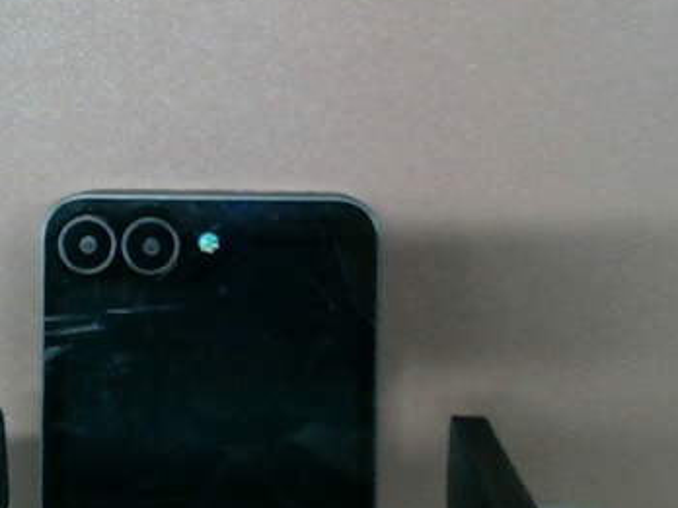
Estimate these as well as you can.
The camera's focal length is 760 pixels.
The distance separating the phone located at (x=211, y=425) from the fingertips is 0.5 cm.
